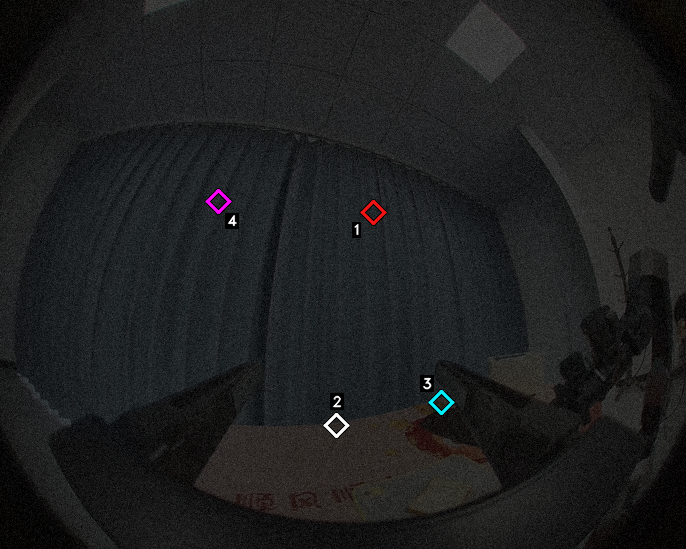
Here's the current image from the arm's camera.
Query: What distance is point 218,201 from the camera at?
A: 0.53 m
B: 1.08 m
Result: B
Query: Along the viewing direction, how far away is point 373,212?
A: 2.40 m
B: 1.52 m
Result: B
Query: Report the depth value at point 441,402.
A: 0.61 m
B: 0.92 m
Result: A
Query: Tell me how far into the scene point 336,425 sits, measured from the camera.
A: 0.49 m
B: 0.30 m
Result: A
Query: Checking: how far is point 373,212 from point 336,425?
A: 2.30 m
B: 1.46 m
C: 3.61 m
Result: B
